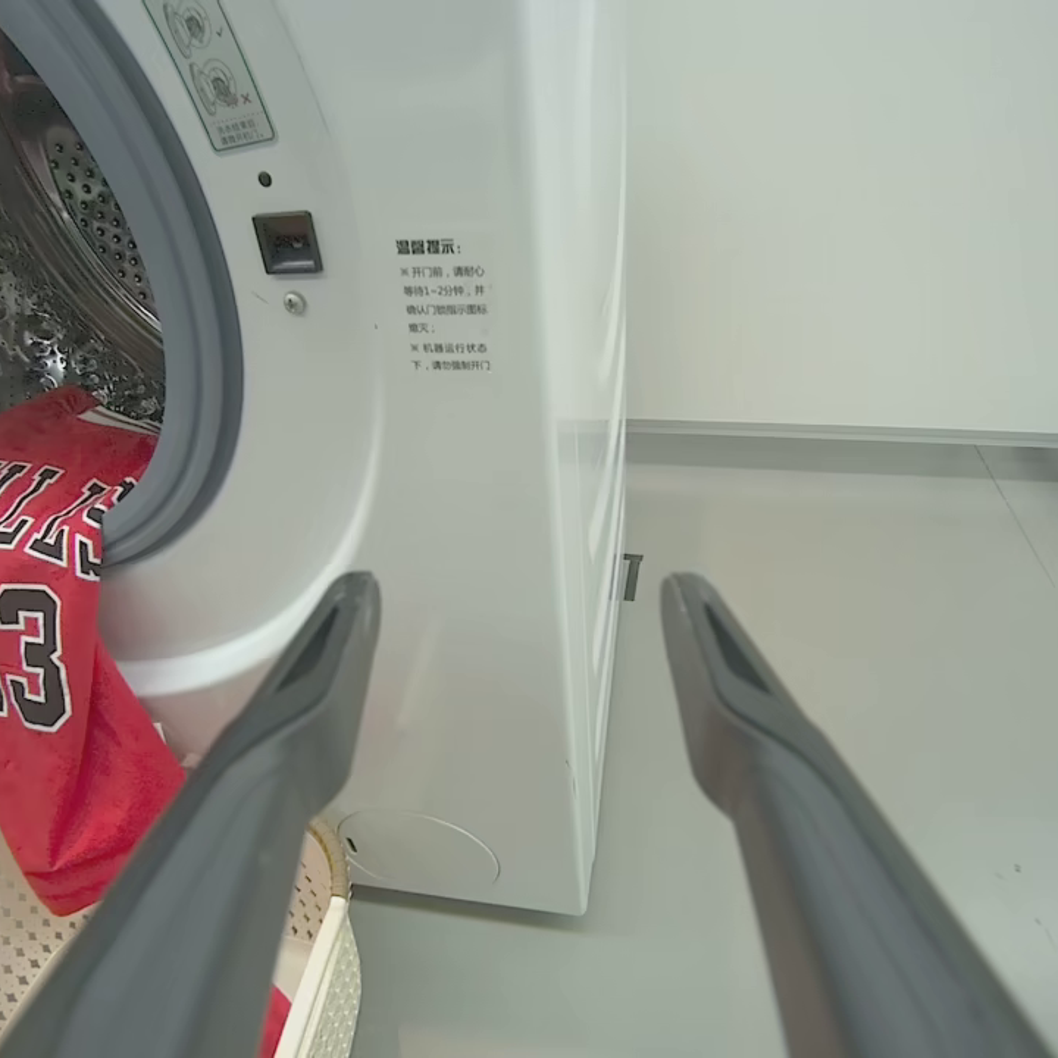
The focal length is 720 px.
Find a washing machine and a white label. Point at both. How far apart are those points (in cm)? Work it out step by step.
Washing machine: at (234, 210), depth ≈ 25.6 cm
White label: at (443, 276), depth ≈ 23.8 cm
Gap across the image ≈ 8.3 cm
Depth gap = 25.6 - 23.8 = 1.8 cm
Distance = √(gap across the image² + depth gap²) = √(8.3² + 1.8²) = 8.5 cm
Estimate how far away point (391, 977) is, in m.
0.50
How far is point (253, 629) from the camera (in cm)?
38.7
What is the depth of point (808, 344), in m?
0.82
